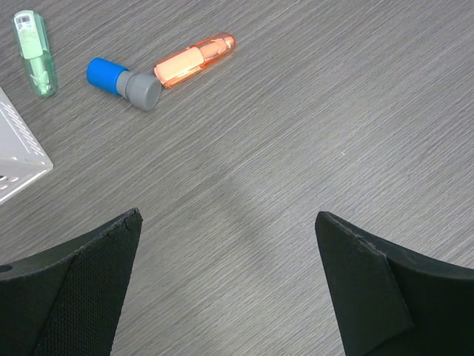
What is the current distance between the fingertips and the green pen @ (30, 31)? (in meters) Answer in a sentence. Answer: The straight-line distance between the gripper tips and the green pen @ (30, 31) is 0.287 meters.
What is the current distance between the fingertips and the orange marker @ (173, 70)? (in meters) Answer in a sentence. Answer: The straight-line distance between the gripper tips and the orange marker @ (173, 70) is 0.190 meters.
